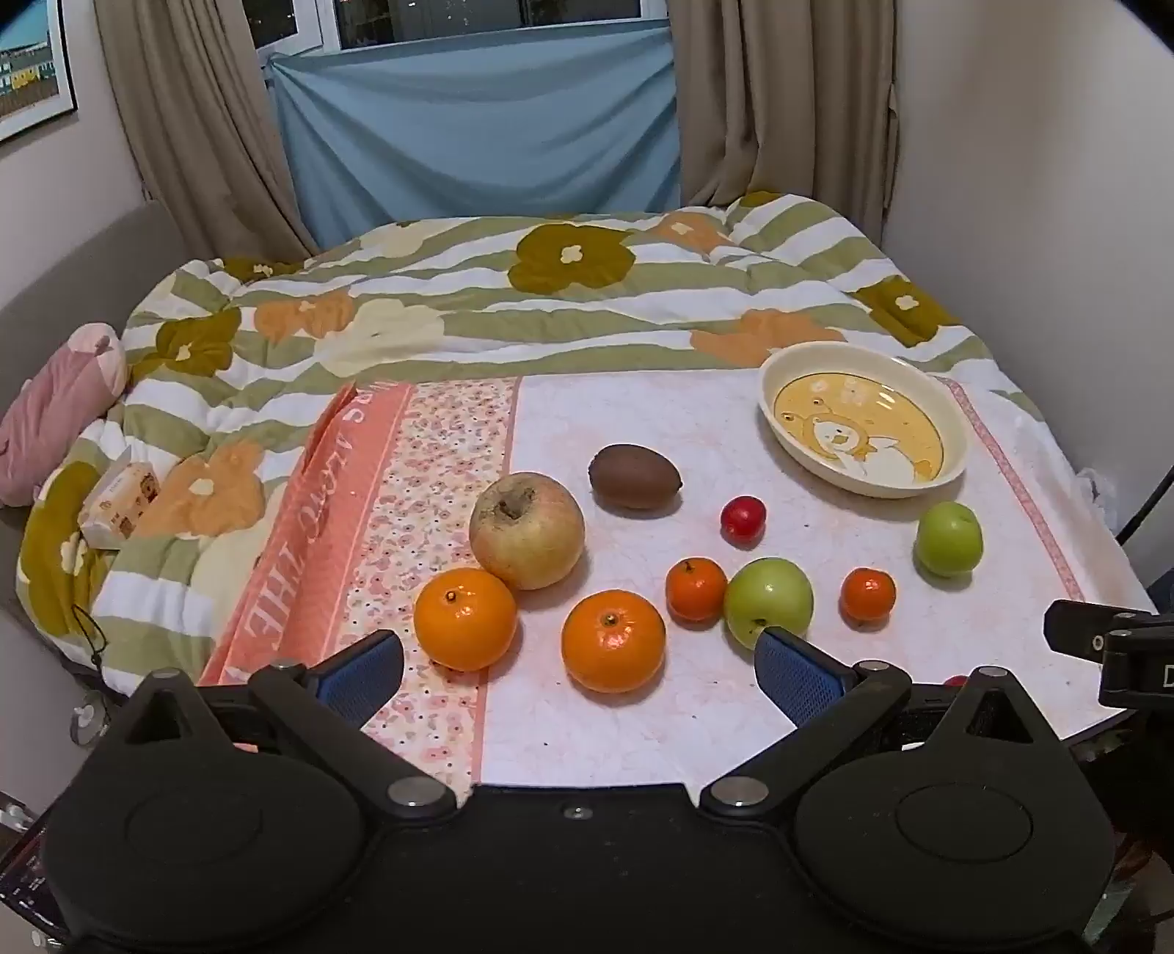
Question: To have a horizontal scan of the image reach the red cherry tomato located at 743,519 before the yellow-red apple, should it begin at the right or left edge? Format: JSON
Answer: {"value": "right"}

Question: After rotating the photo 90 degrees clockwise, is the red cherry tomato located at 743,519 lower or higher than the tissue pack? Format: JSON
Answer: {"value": "lower"}

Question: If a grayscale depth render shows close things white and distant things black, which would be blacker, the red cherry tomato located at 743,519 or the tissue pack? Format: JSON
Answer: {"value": "the tissue pack"}

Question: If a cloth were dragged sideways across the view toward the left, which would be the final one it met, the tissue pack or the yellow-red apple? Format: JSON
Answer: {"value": "the tissue pack"}

